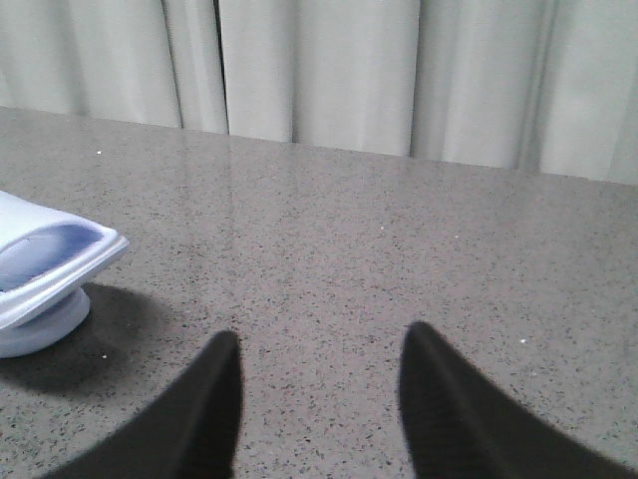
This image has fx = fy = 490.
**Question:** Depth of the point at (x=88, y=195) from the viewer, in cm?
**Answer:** 53.2cm.

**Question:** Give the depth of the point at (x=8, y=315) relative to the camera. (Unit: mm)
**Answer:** 260mm.

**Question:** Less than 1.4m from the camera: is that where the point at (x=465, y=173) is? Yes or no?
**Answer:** Yes.

